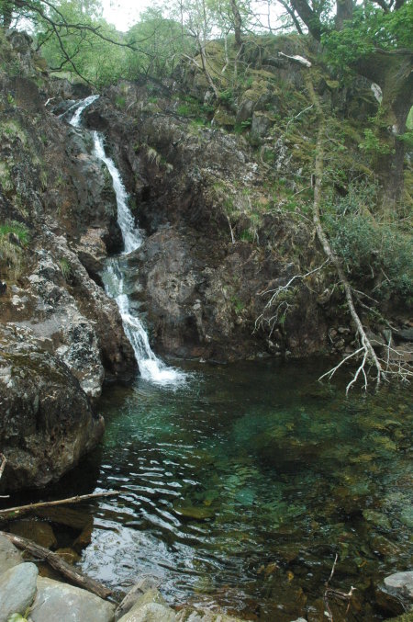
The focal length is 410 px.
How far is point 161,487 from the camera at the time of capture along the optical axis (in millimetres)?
5801

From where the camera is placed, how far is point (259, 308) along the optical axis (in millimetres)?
13109

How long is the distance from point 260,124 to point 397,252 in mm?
8196

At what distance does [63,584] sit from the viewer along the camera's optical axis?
3.38 m

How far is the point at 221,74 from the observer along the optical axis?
1988 cm

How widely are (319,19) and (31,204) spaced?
17349mm

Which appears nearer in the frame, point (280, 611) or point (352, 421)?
point (280, 611)

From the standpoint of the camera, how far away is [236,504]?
553cm

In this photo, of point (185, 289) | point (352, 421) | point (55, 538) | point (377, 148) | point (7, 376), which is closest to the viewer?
point (55, 538)

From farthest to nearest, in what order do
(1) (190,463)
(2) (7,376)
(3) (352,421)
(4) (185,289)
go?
1. (4) (185,289)
2. (3) (352,421)
3. (1) (190,463)
4. (2) (7,376)

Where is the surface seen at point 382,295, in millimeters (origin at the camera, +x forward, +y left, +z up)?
(13461, -5705, 506)

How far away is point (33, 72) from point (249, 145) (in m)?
8.55

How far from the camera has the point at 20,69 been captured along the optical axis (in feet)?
46.3

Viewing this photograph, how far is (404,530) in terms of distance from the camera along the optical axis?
496 cm

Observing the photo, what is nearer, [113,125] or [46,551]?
[46,551]

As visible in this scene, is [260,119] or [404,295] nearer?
[404,295]

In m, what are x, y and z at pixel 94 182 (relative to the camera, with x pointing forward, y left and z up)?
(14.28, 3.87, 4.42)

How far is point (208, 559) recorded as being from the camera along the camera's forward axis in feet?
14.5

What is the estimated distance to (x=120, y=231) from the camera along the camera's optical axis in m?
14.5

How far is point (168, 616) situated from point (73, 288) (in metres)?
8.16

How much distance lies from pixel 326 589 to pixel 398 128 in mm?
17613

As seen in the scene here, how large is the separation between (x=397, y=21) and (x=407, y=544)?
1652 centimetres

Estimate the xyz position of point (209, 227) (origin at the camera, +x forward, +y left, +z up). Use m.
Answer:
(14.44, -0.11, 2.91)
